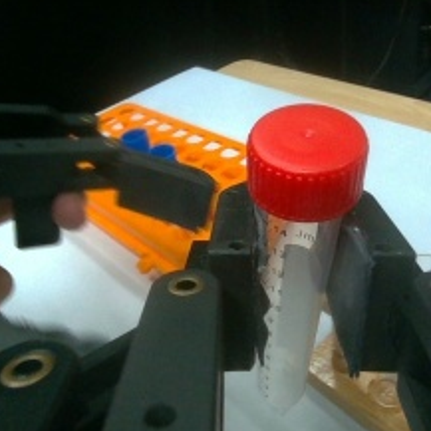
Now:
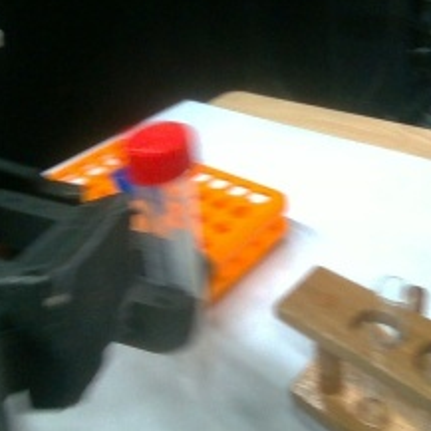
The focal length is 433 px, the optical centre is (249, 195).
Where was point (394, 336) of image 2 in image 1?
hidden
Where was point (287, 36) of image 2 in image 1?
[296, 6]
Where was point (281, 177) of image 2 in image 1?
hidden
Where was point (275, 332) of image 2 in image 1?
hidden
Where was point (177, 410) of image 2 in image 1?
hidden
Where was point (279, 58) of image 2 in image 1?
[287, 29]
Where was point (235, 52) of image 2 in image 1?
[242, 21]
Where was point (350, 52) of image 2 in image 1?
[361, 25]
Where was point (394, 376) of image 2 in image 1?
hidden
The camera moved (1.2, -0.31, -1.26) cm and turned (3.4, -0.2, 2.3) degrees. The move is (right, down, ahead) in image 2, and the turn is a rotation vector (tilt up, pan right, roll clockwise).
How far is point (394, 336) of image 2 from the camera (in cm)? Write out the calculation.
In image 1: hidden, so can't triangulate
Estimated depth ≈ 17.6 cm
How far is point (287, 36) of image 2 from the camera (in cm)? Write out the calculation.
In image 1: (296, 6)
Lens distortion: small
Corrected for the turn = (296, 6) rotated by (-3.4, 0.2, -2.3) degrees = (289, 34)
Shift in x = 289 − 287 = 2 px, too small to triangulate
Estimated depth ≈ 166.8 cm
